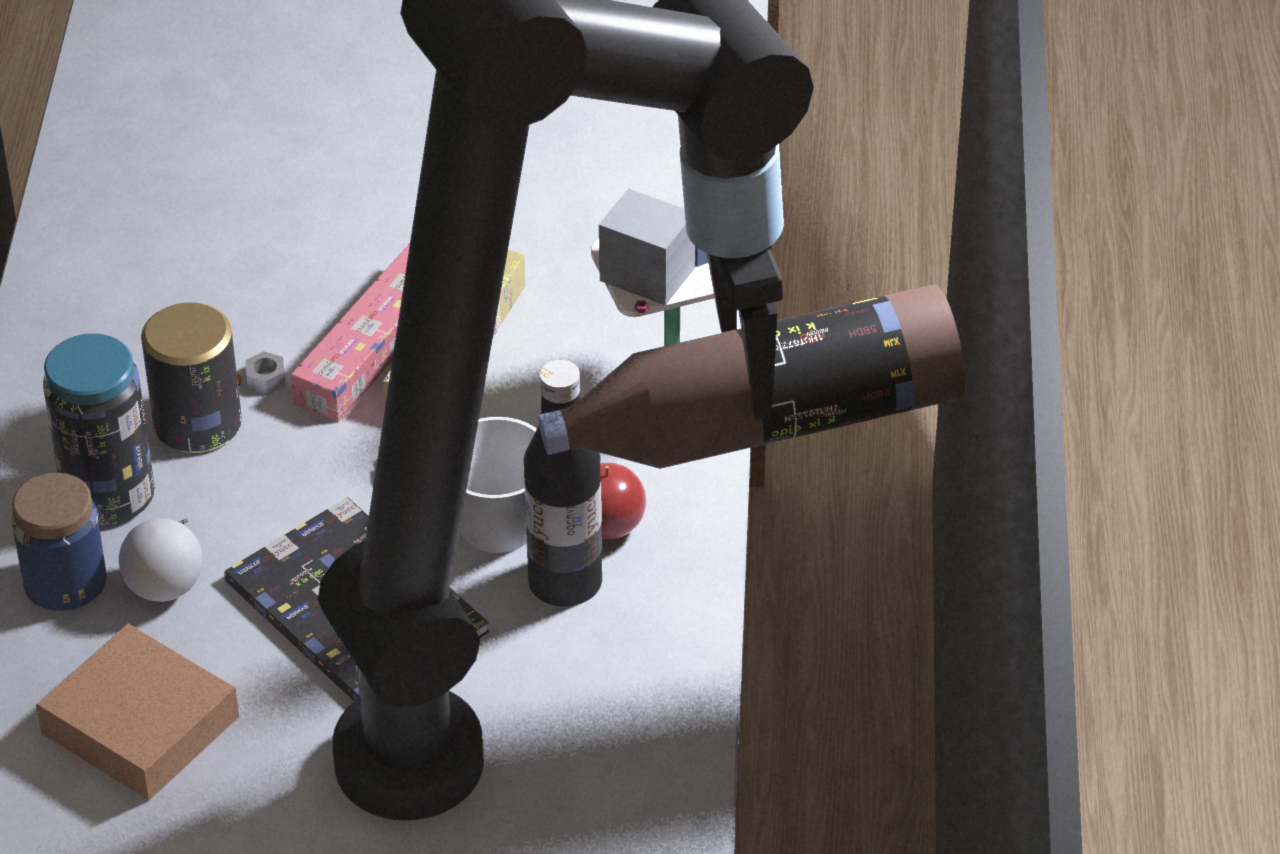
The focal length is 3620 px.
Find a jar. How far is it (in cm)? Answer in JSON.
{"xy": [100, 423], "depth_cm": 287.0}
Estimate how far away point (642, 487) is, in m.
2.928
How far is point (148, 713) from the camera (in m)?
2.769
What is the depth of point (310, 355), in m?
3.048
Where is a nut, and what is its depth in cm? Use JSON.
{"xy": [266, 380], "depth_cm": 305.3}
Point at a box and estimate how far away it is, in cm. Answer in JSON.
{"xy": [353, 348], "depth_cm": 305.4}
